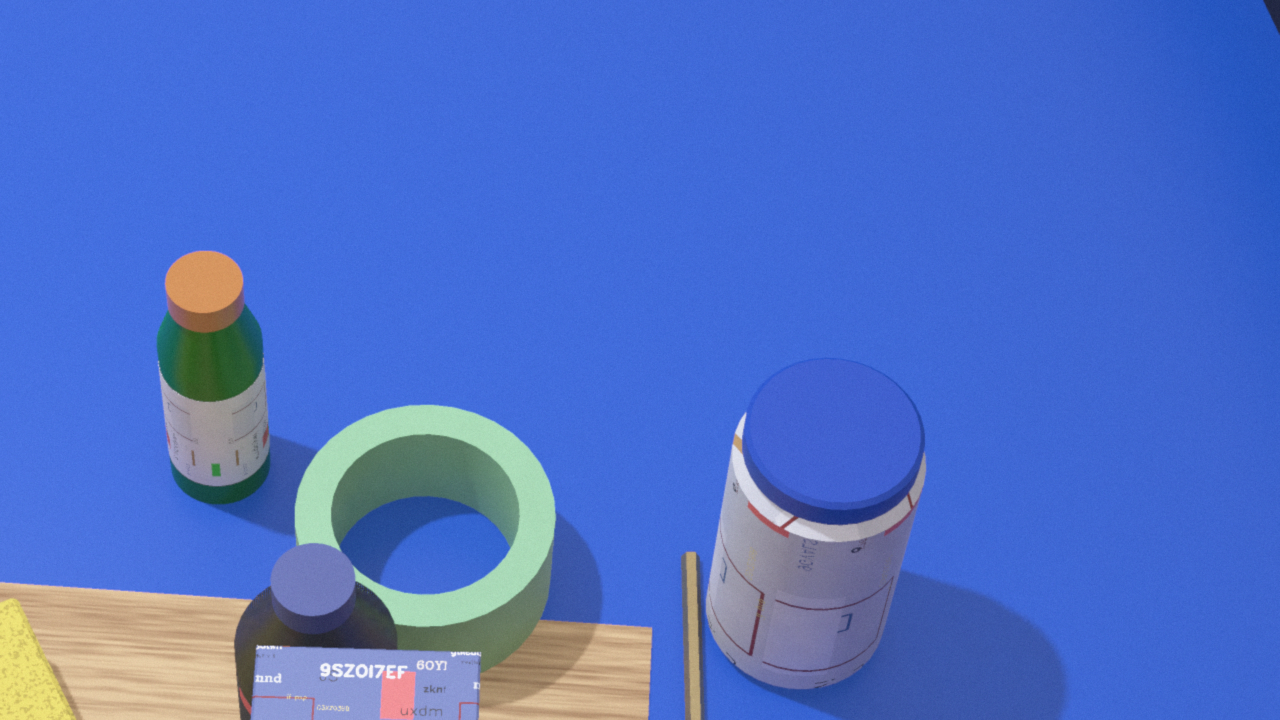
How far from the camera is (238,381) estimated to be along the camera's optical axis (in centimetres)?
116.7

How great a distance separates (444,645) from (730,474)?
138mm

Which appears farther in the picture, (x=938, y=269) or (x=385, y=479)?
(x=938, y=269)

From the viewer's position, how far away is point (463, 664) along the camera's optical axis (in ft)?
3.129

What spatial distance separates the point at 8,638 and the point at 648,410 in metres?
0.296

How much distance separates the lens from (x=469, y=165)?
1.347 metres

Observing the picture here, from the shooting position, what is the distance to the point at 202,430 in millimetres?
1189

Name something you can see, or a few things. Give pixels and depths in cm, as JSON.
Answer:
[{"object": "jar", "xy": [815, 522], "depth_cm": 109.8}]

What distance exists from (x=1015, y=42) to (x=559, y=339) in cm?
28.5

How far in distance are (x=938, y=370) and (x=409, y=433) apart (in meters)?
0.248

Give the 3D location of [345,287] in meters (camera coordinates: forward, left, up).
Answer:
(1.303, 0.131, 0.032)

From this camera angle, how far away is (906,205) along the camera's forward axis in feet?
4.433

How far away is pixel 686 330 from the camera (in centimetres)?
130.3

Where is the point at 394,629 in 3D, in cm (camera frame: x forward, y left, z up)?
(108.4, 9.1, -10.0)

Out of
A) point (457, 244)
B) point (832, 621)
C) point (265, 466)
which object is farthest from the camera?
point (457, 244)

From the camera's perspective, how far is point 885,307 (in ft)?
4.322

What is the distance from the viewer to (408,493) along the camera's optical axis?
1239 millimetres

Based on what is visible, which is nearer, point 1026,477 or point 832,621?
point 832,621
